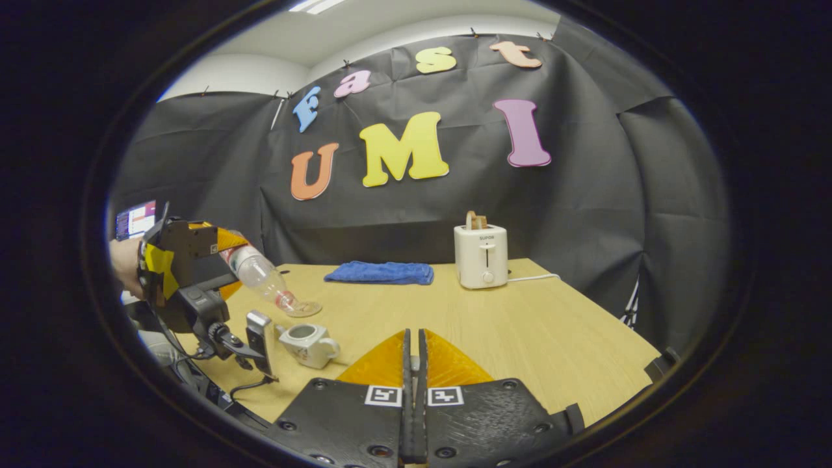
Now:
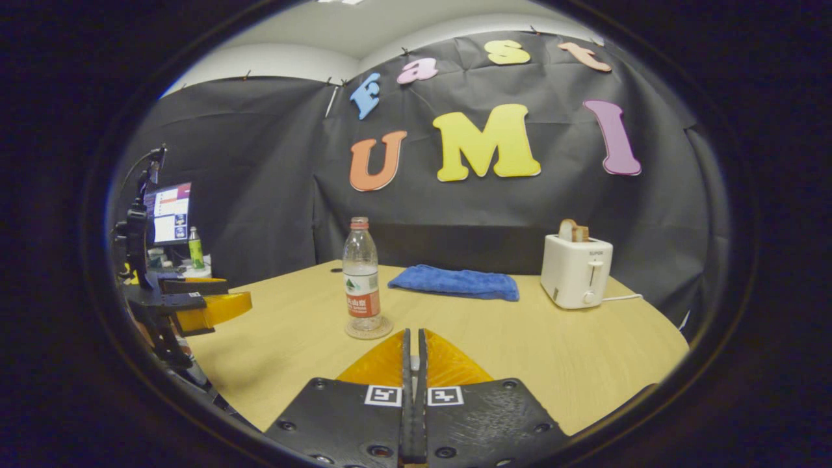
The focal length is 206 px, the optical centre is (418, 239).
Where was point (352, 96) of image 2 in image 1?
[295, 110]
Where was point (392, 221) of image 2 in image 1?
[327, 225]
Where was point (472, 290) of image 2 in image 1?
[390, 277]
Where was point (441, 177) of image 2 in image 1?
[365, 183]
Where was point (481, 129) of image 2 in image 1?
[399, 137]
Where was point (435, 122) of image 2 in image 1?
[361, 134]
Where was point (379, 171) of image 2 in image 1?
[315, 181]
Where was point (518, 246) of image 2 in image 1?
[435, 239]
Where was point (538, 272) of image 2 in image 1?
[453, 259]
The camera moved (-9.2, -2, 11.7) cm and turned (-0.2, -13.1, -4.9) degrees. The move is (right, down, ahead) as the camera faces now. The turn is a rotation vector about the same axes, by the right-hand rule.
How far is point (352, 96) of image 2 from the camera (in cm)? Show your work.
In image 1: (295, 110)
Lens distortion: too large to triangulate
Depth by eye ≈ 98.4 cm
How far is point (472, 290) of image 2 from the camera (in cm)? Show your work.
In image 1: (390, 277)
Lens distortion: too large to triangulate
Depth by eye ≈ 49.8 cm
